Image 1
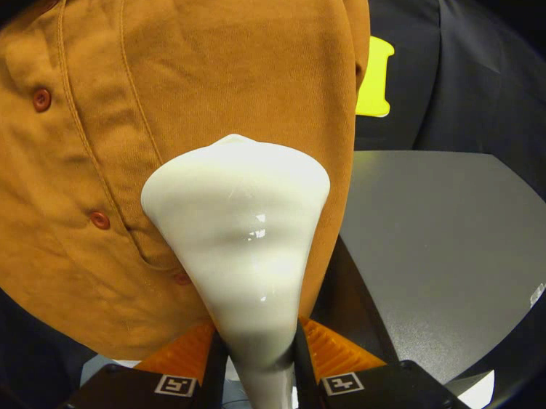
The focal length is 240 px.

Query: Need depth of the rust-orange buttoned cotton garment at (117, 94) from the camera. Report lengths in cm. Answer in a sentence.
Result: The z-distance from the camera to the rust-orange buttoned cotton garment at (117, 94) is 8.6 cm.
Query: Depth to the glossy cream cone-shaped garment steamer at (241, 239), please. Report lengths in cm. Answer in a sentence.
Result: The distance between the lens and the glossy cream cone-shaped garment steamer at (241, 239) is 11.2 cm.
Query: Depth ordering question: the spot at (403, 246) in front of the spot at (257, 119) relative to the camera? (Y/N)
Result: N
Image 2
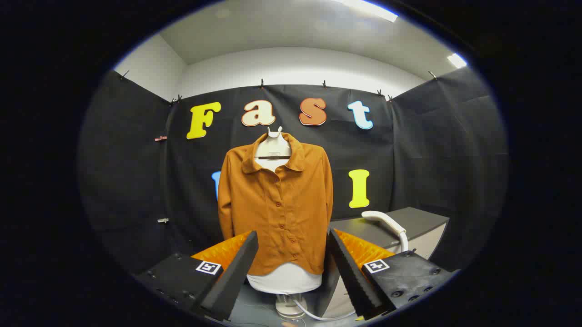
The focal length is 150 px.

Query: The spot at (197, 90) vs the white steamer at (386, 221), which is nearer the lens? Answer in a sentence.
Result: Of the spot at (197, 90) and the white steamer at (386, 221), the lower depth value goes to the white steamer at (386, 221).
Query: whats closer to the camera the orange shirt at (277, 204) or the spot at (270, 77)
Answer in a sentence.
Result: For the orange shirt at (277, 204) versus the spot at (270, 77), closer to the camera is the orange shirt at (277, 204).
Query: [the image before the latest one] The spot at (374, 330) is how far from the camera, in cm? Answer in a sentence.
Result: The spot at (374, 330) sits 13.4 cm from the camera.
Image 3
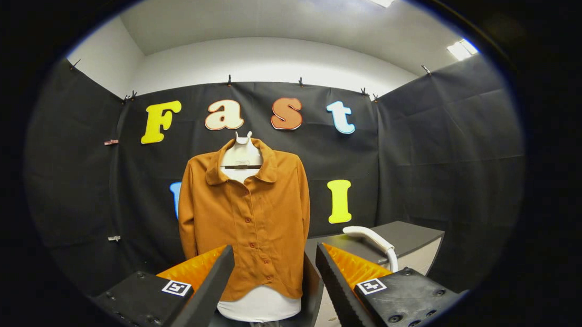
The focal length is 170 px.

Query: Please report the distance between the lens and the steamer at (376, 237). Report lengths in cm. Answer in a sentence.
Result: The steamer at (376, 237) appears at a camera distance of 47.5 cm.
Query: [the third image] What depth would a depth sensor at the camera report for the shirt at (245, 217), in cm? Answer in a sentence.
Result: Looking through the camera, the shirt at (245, 217) is about 48.7 cm away.
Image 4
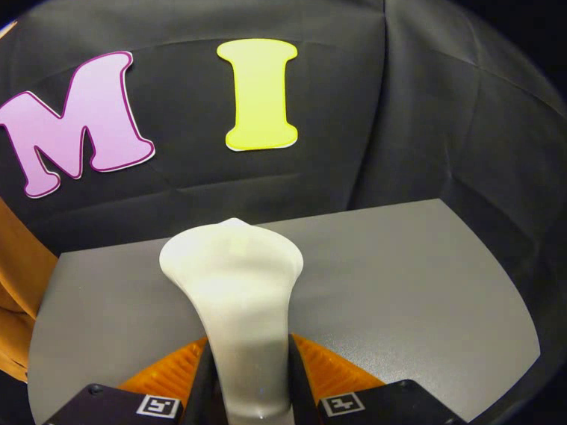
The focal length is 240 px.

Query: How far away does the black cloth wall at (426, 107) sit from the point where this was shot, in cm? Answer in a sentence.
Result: The distance between the lens and the black cloth wall at (426, 107) is 50.3 cm.
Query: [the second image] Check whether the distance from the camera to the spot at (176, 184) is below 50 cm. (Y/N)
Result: N
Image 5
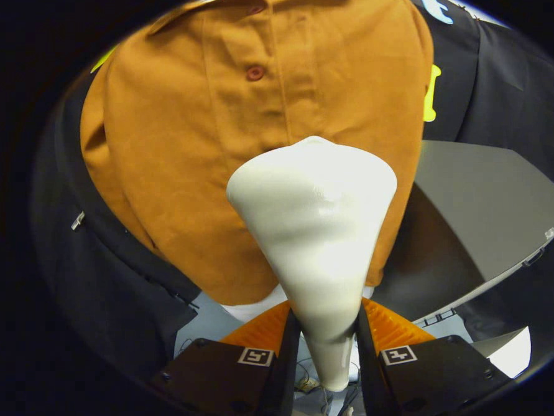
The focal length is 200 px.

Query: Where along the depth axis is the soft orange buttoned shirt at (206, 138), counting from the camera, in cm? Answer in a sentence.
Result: Along the camera's viewing axis, the soft orange buttoned shirt at (206, 138) is 17.2 cm out.
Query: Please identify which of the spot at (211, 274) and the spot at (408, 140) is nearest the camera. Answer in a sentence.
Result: For the spot at (211, 274) versus the spot at (408, 140), closer to the camera is the spot at (408, 140).
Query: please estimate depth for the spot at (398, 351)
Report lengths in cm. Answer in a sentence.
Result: The photo places the spot at (398, 351) at a depth of 5.1 cm.
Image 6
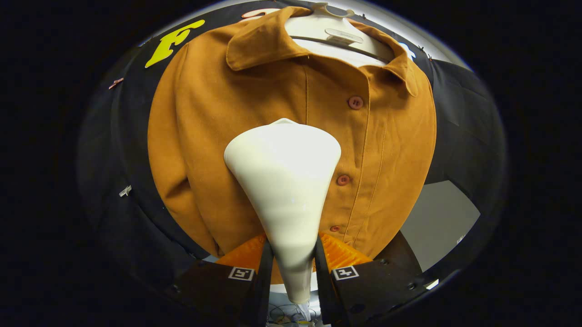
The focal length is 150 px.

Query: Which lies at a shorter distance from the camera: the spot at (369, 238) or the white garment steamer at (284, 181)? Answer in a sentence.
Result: Of the spot at (369, 238) and the white garment steamer at (284, 181), the one in front from the camera's view is the white garment steamer at (284, 181).
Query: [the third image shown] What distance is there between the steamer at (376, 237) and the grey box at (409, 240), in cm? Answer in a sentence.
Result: As the crow flies, the steamer at (376, 237) to the grey box at (409, 240) is 14.3 cm.
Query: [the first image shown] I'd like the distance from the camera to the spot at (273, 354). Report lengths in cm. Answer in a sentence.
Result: The camera sees the spot at (273, 354) at a depth of 10.2 cm.
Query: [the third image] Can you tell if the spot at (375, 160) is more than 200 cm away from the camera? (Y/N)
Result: N
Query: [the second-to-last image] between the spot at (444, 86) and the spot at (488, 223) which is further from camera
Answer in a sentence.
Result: For the spot at (444, 86) versus the spot at (488, 223), the deeper object is the spot at (444, 86).
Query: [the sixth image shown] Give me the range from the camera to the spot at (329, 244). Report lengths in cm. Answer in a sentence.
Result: The depth of the spot at (329, 244) is 10.9 cm.
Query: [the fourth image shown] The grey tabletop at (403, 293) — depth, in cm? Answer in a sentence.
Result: The distance from the camera to the grey tabletop at (403, 293) is 18.0 cm.
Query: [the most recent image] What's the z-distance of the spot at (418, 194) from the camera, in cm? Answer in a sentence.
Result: Seen from the camera, the spot at (418, 194) lies at a depth of 19.6 cm.
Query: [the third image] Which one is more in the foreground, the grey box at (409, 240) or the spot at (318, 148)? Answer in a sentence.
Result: Comparing how far the grey box at (409, 240) and the spot at (318, 148) are from the camera, the nearer is the grey box at (409, 240).
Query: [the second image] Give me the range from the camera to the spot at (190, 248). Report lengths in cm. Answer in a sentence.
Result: The camera sees the spot at (190, 248) at a depth of 82.5 cm.
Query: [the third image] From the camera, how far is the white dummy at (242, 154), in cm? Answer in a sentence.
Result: The depth at the white dummy at (242, 154) is 54.8 cm.
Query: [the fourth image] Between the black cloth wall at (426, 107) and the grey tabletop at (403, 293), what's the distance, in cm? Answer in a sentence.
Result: The estimated distance from the grey tabletop at (403, 293) to the black cloth wall at (426, 107) is 58.2 cm.
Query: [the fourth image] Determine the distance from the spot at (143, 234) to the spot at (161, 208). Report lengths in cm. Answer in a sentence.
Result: Measured in 3D, the distance from the spot at (143, 234) to the spot at (161, 208) is 11.1 cm.
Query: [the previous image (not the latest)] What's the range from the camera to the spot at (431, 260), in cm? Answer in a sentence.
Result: The spot at (431, 260) is at a depth of 19.1 cm.
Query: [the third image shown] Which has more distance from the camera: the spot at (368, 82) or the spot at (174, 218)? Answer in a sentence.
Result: Comparing how far the spot at (174, 218) and the spot at (368, 82) are from the camera, the farther is the spot at (368, 82).
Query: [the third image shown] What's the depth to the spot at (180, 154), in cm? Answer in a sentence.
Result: Looking through the camera, the spot at (180, 154) is about 83.5 cm away.
